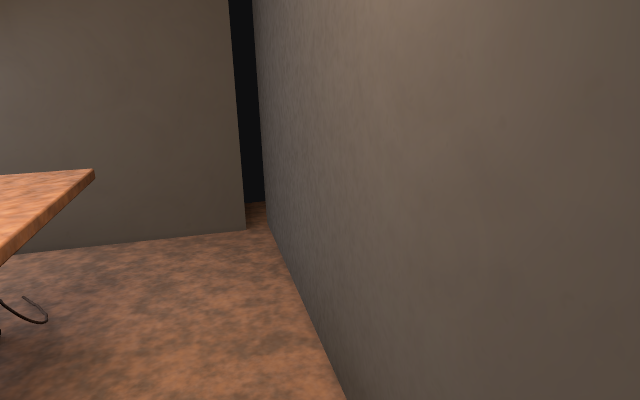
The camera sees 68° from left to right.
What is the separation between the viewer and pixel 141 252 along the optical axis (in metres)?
3.696

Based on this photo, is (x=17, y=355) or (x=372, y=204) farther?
(x=17, y=355)

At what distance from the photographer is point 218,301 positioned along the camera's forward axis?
2.836 meters

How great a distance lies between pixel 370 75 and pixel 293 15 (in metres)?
1.128

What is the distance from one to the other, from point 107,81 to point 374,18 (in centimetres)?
297.9

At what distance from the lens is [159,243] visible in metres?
3.886

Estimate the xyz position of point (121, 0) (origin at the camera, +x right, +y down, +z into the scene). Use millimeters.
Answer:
(-1461, -1468, 3501)

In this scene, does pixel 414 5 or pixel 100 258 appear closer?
pixel 414 5

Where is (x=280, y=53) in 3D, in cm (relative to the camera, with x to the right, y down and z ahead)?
(-22.7, -84.1, 273.1)

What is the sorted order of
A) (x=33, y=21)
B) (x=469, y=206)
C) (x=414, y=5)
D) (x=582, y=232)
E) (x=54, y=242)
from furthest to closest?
(x=54, y=242), (x=33, y=21), (x=414, y=5), (x=469, y=206), (x=582, y=232)

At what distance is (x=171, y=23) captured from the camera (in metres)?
3.615

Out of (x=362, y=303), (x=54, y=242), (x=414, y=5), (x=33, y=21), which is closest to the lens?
(x=414, y=5)

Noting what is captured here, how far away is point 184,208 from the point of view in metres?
3.973

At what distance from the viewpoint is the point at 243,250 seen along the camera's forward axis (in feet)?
11.998

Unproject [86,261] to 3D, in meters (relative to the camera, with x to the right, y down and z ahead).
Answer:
(-1.743, 0.459, 3.552)

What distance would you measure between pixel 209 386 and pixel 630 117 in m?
1.957

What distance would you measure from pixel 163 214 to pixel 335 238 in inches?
97.64

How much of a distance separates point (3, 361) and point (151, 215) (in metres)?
1.755

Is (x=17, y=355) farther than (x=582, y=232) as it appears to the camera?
Yes

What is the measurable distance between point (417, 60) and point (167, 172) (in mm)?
3203

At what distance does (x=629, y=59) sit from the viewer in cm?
51.3

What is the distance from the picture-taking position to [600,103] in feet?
1.826

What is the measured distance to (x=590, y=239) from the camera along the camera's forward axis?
0.591 m
